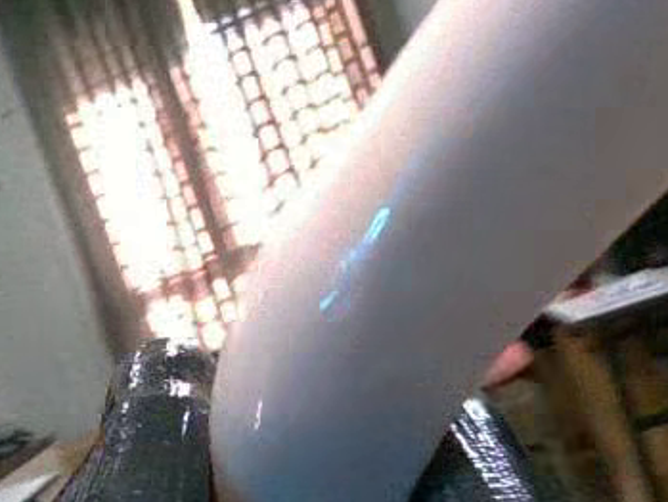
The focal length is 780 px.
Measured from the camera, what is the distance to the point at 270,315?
0.066 metres

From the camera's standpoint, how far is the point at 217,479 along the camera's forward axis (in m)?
0.069

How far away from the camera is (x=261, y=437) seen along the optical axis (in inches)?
2.55

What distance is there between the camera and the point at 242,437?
0.216 ft

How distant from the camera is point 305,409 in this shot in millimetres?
63

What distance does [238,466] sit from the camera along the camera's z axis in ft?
0.218

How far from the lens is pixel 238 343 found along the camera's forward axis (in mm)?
70

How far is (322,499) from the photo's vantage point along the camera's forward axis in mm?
64
